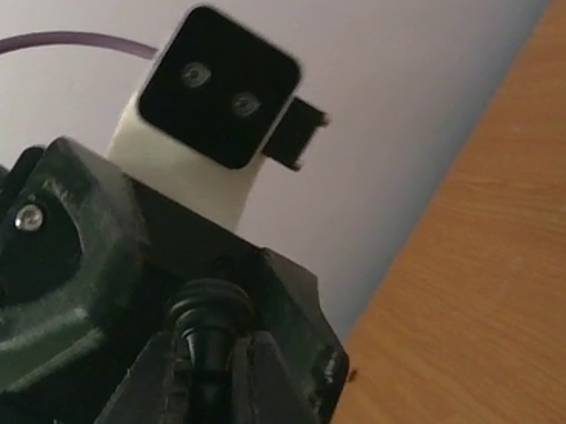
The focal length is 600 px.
> What's the depth to the spot at <337, 292> in centimetres?
Roughly 69.6 cm.
> distance camera the spot at <86, 189>
(Unit: centimetres)
Depth: 13.6 cm.
> Please tell me the depth of the spot at <343, 286> as seen from the camera. (Unit: centimetres)
About 69.7 cm from the camera.
> Quick one: how much further out is the spot at <371, 291> than the spot at <560, 43> in centimetres?
11.9 cm, approximately.
> In three-dimensional space, how far apart are the spot at <379, 174> and the spot at <560, 43> in centimetres?
Estimated: 21.9 cm.
> What's the distance to the spot at <379, 174> from the camera position in centimetres?
About 68.8 cm from the camera.
> depth of the spot at <329, 53>
(Unit: centimetres)
About 65.7 cm from the camera.
